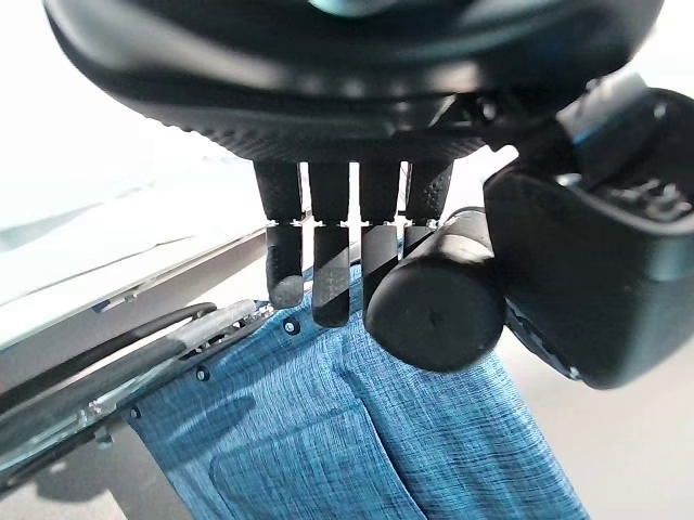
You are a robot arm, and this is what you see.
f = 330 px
How far is the spot at pixel (x=193, y=62) from me, looking through this camera, in centimeters? Roughly is fine. Leave out the unit.
5
How far away does the spot at pixel (x=322, y=48) sit from the point where this was shot, in centimeters? Roughly is fine. Leave out the unit.
4
I'm checking: the spot at pixel (x=266, y=490) further than 20 cm from the camera? Return a boolean.
true
